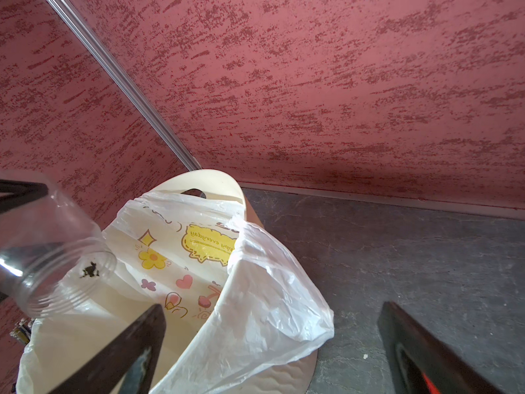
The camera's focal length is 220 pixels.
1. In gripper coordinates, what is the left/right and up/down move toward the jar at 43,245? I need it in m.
0.175 left; 0.021 down
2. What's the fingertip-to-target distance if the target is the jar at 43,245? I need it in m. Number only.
0.189
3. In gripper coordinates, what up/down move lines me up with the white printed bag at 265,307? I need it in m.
0.075 down
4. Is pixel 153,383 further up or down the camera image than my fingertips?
down
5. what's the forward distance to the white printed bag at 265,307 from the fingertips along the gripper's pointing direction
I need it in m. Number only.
0.063
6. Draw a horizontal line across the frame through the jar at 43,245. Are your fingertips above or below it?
below
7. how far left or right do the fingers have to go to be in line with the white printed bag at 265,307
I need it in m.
0.004 left
